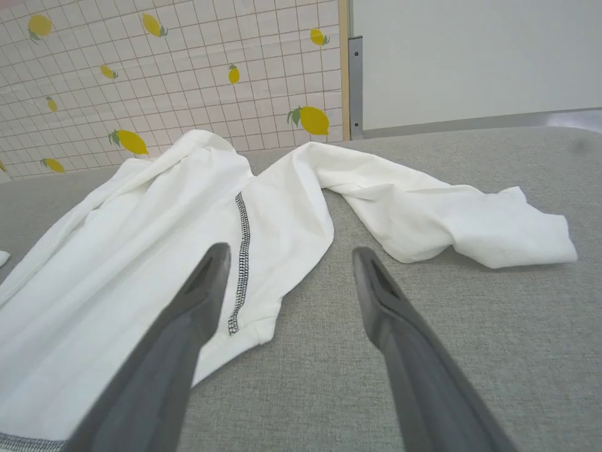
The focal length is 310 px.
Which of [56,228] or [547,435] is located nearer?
[547,435]

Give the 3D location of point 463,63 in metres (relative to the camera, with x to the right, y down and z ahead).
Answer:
(0.495, -0.497, 0.961)

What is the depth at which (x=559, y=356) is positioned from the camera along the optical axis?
0.574ft

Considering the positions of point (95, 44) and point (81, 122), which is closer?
point (95, 44)

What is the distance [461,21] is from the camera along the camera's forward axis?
2.920 ft

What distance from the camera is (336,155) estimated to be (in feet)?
0.998

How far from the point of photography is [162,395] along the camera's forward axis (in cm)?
5.9

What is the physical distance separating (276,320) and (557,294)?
7.27 inches

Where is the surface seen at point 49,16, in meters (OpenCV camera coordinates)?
(-0.662, -0.555, 0.740)

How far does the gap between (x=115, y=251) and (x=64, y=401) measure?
119 millimetres

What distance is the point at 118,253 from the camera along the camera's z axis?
0.253 metres

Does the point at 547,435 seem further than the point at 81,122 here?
No

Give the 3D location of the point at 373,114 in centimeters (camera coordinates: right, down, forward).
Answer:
(24.7, -38.0, 107.0)

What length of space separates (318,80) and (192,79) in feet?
1.157

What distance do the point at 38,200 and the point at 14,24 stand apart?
2.456 ft

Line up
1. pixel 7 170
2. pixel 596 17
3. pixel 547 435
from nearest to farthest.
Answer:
pixel 547 435
pixel 596 17
pixel 7 170

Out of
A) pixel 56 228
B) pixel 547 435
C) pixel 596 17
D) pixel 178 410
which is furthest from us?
pixel 596 17

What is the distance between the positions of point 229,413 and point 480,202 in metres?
0.235

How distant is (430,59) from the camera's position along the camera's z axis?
3.142 feet

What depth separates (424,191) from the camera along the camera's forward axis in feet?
0.915

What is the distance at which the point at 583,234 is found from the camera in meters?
0.251

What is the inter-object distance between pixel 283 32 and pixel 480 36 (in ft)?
1.930

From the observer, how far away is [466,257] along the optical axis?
235mm
